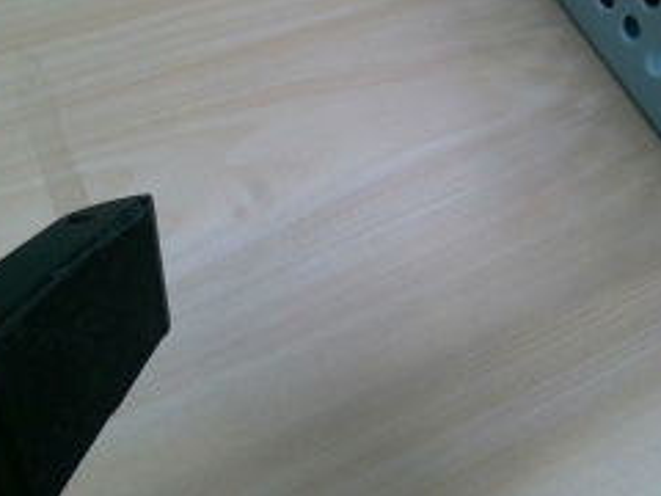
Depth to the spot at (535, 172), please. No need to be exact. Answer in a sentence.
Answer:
Looking through the camera, the spot at (535, 172) is about 19 centimeters away.
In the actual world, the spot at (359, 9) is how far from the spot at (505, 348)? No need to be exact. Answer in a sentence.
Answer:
The real-world distance between the spot at (359, 9) and the spot at (505, 348) is approximately 13 centimeters.
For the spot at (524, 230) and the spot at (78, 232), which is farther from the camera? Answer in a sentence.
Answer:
Depth comparison of the spot at (524, 230) and the spot at (78, 232): the farther is the spot at (524, 230).
